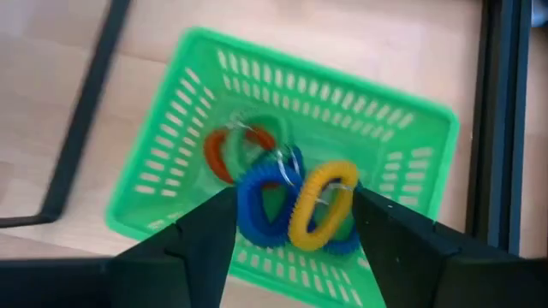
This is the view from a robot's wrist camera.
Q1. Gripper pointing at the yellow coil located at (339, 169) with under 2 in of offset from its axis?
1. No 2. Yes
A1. 2.

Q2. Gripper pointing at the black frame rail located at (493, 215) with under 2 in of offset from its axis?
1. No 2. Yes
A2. 1.

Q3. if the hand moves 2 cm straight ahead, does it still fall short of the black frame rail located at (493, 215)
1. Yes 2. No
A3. 1.

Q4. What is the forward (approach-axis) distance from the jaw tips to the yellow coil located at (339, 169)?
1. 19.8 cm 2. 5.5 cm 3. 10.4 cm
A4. 2.

